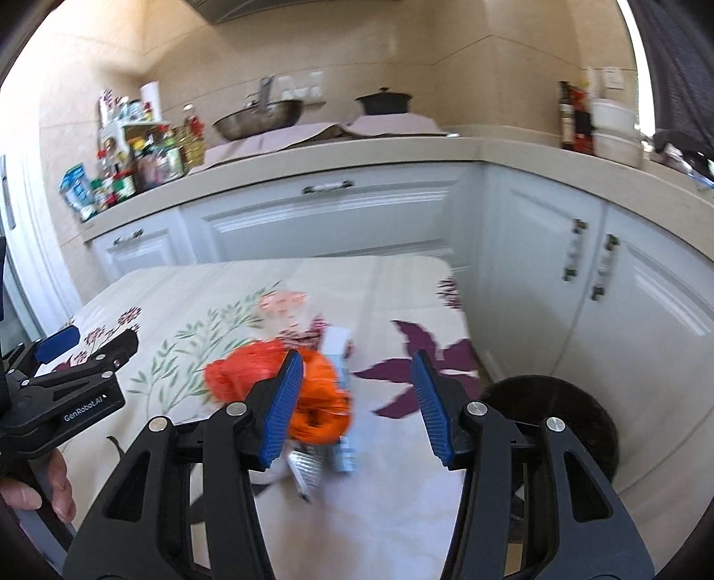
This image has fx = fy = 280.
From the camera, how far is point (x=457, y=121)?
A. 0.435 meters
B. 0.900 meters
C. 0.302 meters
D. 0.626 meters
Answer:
B
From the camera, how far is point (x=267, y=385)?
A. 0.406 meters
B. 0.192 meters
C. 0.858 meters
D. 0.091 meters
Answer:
D
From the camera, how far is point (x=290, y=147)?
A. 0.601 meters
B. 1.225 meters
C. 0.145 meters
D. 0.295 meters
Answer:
A
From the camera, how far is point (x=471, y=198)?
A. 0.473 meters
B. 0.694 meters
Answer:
B
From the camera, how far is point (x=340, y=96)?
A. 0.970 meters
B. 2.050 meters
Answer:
A
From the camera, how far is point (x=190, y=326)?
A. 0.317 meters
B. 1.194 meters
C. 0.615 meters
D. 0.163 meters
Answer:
A
